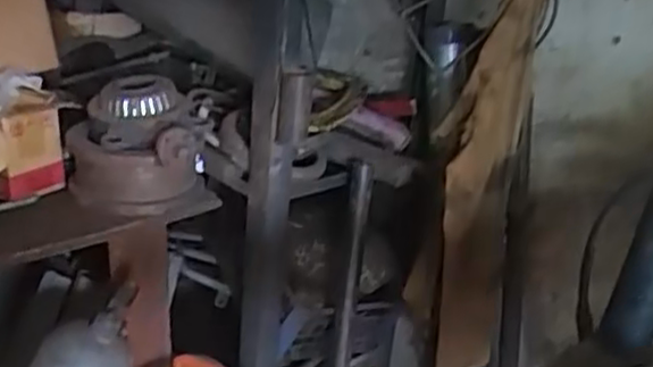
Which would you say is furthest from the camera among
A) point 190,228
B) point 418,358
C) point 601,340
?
point 418,358

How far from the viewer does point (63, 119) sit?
1.263 m

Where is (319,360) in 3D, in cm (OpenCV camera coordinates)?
(-1.4, 35.5, 156.2)

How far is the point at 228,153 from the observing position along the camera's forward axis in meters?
1.332

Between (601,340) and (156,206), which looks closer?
(601,340)

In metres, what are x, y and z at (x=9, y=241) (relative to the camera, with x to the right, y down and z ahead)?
(-0.459, 0.084, 1.114)

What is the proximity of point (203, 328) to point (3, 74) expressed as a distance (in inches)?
25.58

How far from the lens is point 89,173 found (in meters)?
1.232

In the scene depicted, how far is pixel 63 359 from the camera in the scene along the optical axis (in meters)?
1.219

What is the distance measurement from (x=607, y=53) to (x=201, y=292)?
920 millimetres

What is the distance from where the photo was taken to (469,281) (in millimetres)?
1306

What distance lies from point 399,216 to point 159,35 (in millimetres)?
699

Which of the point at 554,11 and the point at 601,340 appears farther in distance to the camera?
the point at 554,11

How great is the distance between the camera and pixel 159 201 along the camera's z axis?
121.7cm

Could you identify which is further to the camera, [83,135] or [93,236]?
[83,135]

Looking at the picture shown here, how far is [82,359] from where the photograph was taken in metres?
1.226

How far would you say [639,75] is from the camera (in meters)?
1.276

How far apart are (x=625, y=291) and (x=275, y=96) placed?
1.982 feet

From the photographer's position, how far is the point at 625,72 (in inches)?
50.60

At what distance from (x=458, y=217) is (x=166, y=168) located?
18.45 inches

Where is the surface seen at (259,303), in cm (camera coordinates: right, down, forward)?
(-11.8, 21.1, 136.3)

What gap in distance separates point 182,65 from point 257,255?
1.815 feet

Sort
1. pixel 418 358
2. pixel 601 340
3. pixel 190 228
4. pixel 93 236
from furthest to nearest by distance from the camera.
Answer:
pixel 418 358 → pixel 190 228 → pixel 93 236 → pixel 601 340
